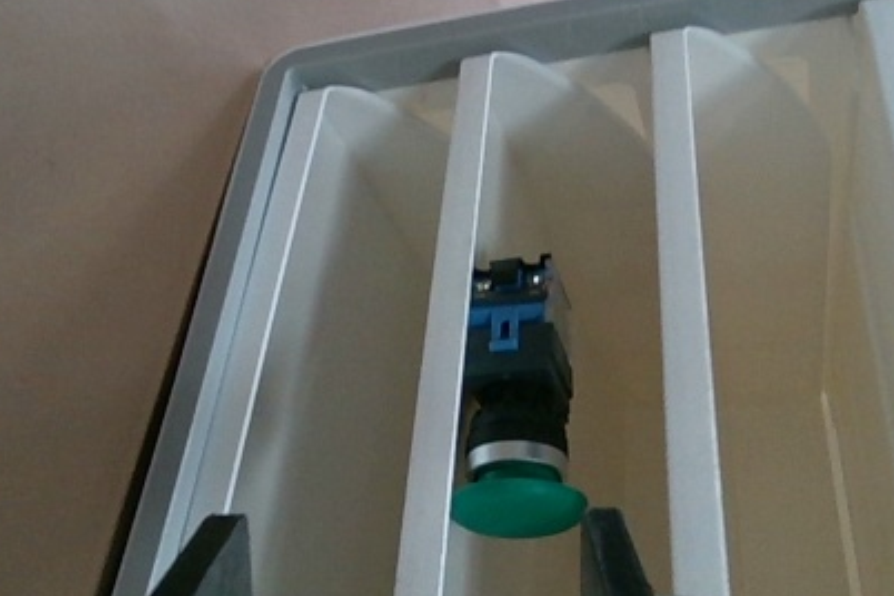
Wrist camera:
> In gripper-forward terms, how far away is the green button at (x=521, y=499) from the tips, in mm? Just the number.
70
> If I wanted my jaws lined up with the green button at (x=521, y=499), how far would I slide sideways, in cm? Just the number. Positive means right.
2.4
